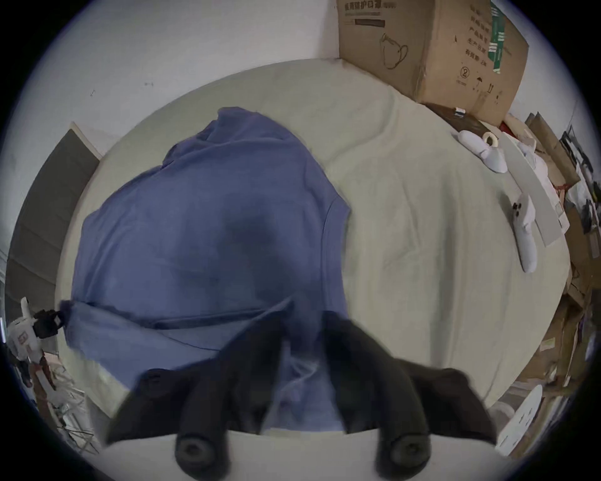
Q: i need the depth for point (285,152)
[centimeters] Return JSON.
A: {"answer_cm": 20.2}
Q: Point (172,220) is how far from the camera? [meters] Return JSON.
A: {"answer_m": 0.180}
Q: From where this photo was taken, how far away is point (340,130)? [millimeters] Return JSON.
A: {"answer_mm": 236}
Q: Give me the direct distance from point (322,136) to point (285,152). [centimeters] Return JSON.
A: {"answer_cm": 7.3}
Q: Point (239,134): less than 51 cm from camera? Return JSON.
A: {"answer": true}
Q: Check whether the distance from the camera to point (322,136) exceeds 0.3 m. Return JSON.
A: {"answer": false}
